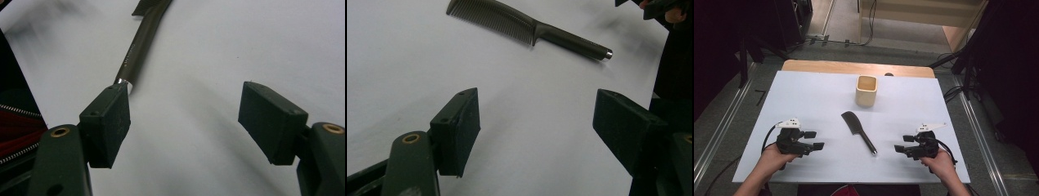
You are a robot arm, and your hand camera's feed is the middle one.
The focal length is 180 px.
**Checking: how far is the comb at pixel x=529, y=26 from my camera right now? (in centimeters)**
23.1

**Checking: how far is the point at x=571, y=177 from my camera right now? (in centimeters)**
15.9

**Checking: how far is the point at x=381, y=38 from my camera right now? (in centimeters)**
15.4

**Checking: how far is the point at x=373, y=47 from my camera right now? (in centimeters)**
14.8

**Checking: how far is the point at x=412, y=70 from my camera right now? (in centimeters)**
15.1

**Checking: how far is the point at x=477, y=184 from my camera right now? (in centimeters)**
12.8

